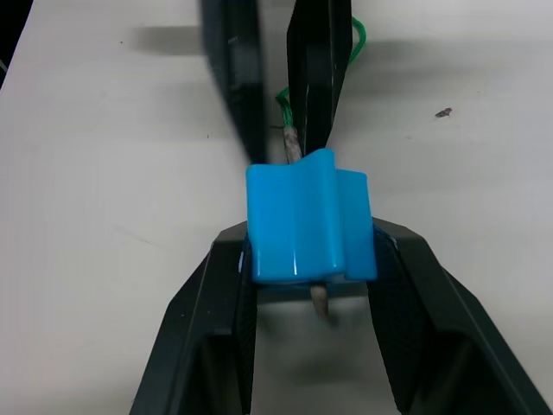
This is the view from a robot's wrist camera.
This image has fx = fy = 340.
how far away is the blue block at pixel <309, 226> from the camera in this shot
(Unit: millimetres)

76 mm

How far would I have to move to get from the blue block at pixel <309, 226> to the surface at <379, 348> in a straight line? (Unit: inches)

1.5 in

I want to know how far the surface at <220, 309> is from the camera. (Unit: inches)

2.4 in

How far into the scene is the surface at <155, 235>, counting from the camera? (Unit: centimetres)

10.6 cm

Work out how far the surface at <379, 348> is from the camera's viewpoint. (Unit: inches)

3.4 in

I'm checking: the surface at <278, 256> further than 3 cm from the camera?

yes

